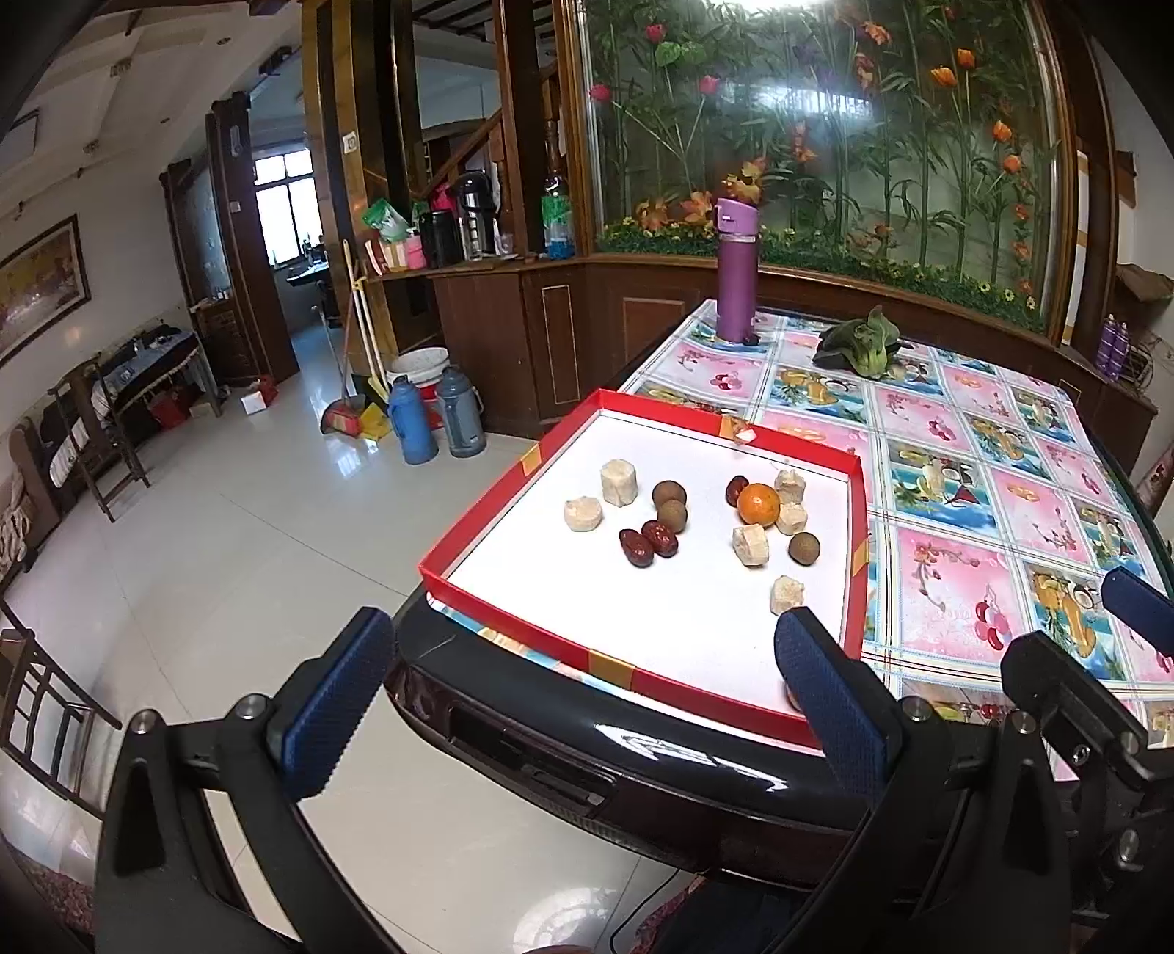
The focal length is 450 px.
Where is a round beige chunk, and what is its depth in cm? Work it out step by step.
Pixel: (617, 475)
Endpoints: (617, 459), (621, 506)
Apparent size = √((621 − 617)² + (506 − 459)²) = 47 px
Real size ≈ 3.5 cm
Depth = focal length × real size ÷ apparent size = 450 × 3.5 ÷ 47 = 33.5 cm
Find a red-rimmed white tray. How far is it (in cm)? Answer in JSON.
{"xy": [682, 630], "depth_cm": 25.0}
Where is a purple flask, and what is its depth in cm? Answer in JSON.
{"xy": [735, 216], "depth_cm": 52.6}
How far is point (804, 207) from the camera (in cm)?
112.2
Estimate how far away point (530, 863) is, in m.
0.655
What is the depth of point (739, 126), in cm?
102.2
